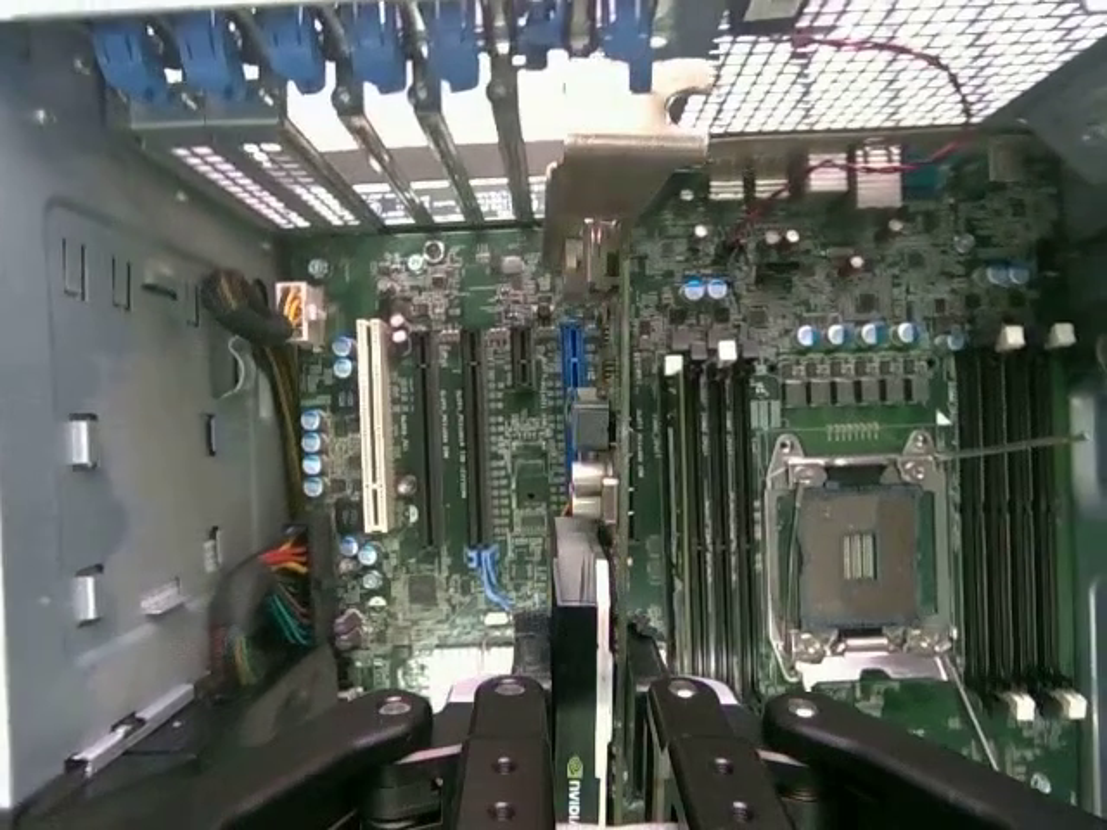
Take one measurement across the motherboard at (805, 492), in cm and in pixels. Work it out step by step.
Actual size ≈ 30.6 cm
Opposite edges: (335, 527), (1065, 473)
Size in pixels = √((1065 - 335)² + (527 - 473)²) = 732 px
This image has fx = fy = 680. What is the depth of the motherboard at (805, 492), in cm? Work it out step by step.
Distance from the camera = focal length × actual size / size in pixels = 680 × 30.6 / 732 = 28.4 cm
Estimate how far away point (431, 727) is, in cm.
9.8
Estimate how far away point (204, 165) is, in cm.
20.3
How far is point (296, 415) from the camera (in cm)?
28.5
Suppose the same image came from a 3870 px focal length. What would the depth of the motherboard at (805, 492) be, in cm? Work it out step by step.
Distance from the camera = focal length × actual size / size in pixels = 3870 × 30.6 / 732 = 161.8 cm
